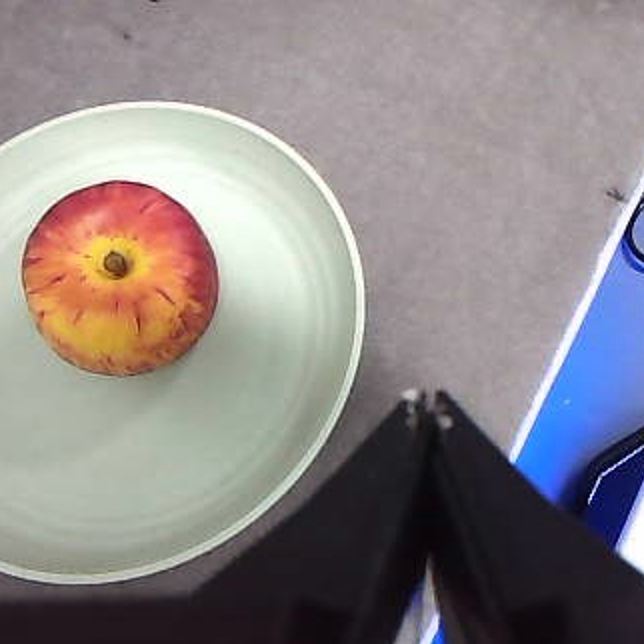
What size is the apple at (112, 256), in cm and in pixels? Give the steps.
Actual size ≈ 7.5 cm
Edges: (89, 186), (150, 368)
Size in the image = √((150 − 89)² + (368 − 186)²) = 192 px
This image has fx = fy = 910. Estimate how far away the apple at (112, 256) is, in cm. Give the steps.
Distance = focal length × actual size / size in the image = 910 × 7.5 / 192 = 35.5 cm
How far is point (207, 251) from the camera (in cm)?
37.1
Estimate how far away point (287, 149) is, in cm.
40.0
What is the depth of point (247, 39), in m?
0.442
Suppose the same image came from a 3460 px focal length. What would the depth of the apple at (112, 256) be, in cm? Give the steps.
Distance = focal length × actual size / size in the image = 3460 × 7.5 / 192 = 135.2 cm
